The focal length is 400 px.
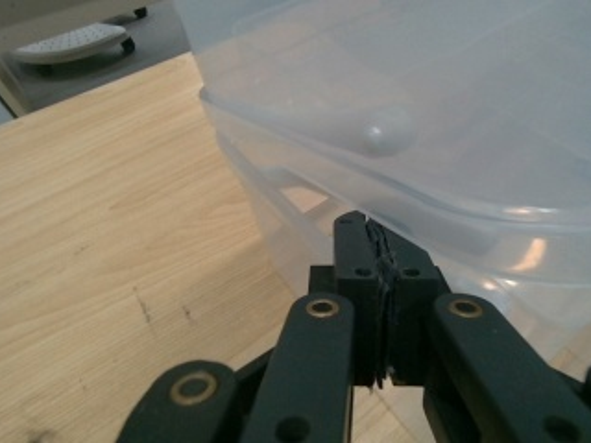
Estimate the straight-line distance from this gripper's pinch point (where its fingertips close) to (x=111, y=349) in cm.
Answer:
18.8

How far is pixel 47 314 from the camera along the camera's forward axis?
25.9 centimetres

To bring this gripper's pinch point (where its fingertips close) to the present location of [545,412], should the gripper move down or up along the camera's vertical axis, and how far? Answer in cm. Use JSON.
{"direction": "down", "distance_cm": 1.6}

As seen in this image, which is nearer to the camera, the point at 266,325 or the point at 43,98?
the point at 266,325

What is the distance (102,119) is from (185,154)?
10.9cm

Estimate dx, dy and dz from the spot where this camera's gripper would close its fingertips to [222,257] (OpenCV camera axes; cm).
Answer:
(-6.6, 1.6, 15.8)

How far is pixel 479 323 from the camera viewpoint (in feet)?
0.216

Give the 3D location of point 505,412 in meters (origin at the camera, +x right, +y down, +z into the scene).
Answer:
(0.026, 0.024, 0.047)

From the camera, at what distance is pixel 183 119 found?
376mm

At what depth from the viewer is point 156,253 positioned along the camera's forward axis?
0.916 ft

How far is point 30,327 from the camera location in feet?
0.835

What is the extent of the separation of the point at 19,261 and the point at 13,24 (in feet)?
3.797

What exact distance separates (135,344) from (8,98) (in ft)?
4.206

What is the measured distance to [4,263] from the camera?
0.290 m

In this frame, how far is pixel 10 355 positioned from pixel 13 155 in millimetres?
200

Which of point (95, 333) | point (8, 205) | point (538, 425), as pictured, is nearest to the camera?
point (538, 425)

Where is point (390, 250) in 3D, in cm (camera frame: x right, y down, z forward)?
(2.2, 0.7, 9.1)

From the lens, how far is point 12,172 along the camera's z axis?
0.353 metres

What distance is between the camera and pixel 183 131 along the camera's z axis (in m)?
0.364

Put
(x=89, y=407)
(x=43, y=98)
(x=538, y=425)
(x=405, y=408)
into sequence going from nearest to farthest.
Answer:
(x=538, y=425) < (x=405, y=408) < (x=89, y=407) < (x=43, y=98)

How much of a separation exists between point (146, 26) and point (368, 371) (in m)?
2.149

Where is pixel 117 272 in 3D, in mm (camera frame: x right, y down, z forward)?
(-117, 33, 273)

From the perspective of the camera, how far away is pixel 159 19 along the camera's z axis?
1.925 meters

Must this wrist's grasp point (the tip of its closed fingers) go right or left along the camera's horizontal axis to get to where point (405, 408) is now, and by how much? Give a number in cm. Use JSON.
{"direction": "right", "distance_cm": 3.6}

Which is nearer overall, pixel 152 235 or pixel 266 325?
pixel 266 325

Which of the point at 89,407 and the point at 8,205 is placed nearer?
the point at 89,407

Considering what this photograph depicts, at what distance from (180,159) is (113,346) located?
15.9cm
